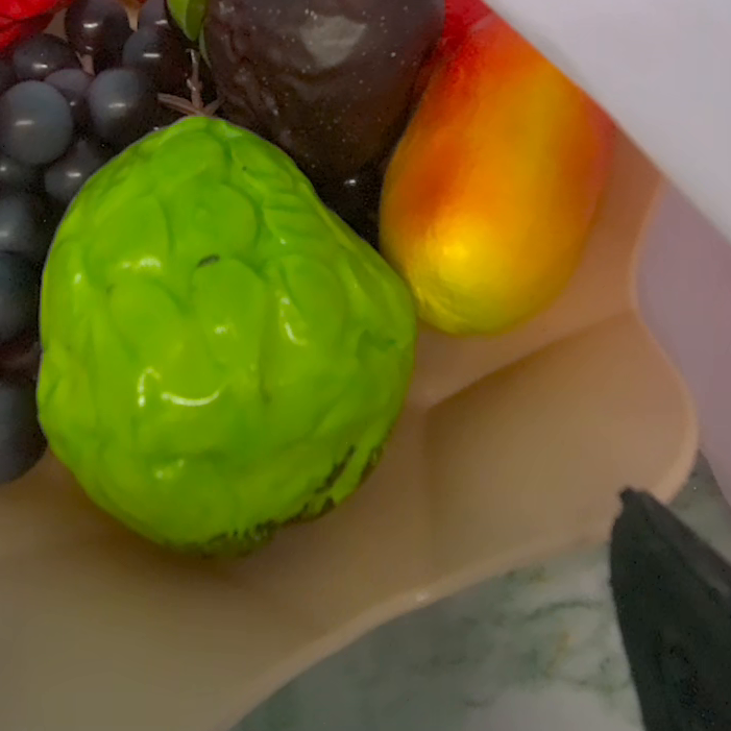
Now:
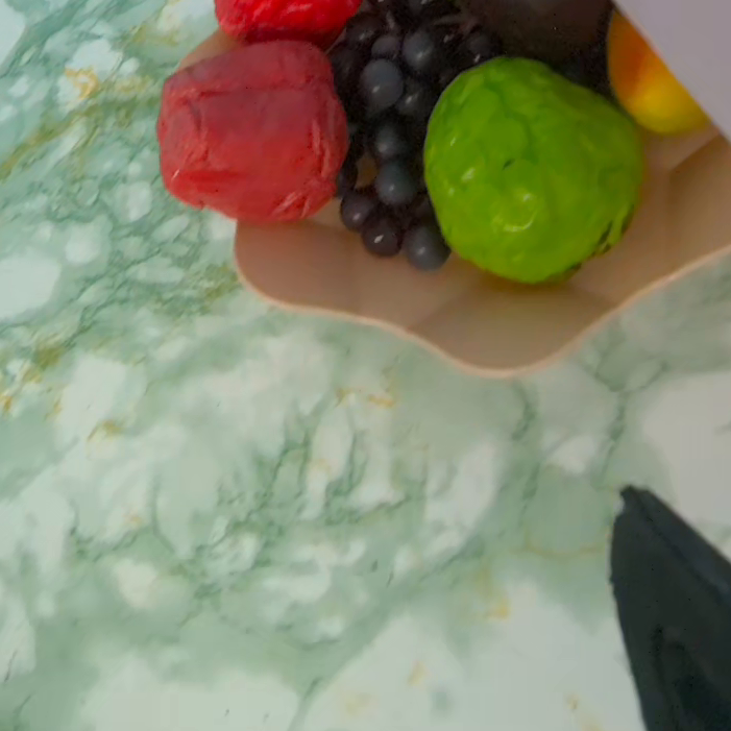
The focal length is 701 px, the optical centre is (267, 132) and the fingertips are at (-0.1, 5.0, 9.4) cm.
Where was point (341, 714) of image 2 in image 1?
out of view
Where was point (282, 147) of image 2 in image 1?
out of view
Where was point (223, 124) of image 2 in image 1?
out of view
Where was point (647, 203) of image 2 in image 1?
[397, 449]
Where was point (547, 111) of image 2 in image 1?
[296, 202]
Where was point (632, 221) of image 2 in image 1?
[377, 466]
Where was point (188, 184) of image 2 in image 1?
out of view
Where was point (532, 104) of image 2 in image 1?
[273, 183]
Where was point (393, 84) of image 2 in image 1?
[54, 128]
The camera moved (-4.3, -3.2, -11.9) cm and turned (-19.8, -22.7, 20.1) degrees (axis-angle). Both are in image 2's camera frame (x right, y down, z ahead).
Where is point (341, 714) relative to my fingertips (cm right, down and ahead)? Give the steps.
Same point in image 1: out of view, so can't triangulate
Depth ≈ 26.5 cm
Right of the camera ≈ 2.7 cm
Down from the camera ≈ 20.7 cm
Offset = (right, down, depth) − fingertips = (2.7, 20.7, 26.5) − (-0.1, 5.0, 9.4) = (2.8, 15.7, 17.1) cm
Between the fingers? no
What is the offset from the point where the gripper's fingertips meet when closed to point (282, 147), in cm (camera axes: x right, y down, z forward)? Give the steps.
Same point in image 1: out of view, so can't triangulate
Depth ≈ 25.5 cm
Right of the camera = (x − centre x) × depth ÷ focal length = (282 − 267) × 25.5 ÷ 701 = 0.5 cm
Down from the camera = (y − centre y) × depth ÷ focal length = (147 − 132) × 25.5 ÷ 701 = 0.5 cm
Offset = (right, down, depth) − fingertips = (0.5, 0.5, 25.5) − (-0.1, 5.0, 9.4) = (0.6, -4.5, 16.1) cm
Between the fingers? no
